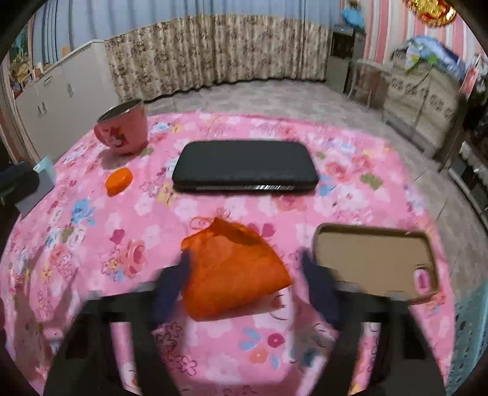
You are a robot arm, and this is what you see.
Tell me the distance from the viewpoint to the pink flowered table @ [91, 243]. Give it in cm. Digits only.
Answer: 14.1
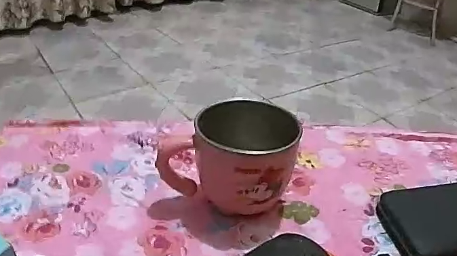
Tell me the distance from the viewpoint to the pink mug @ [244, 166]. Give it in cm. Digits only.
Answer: 28.2
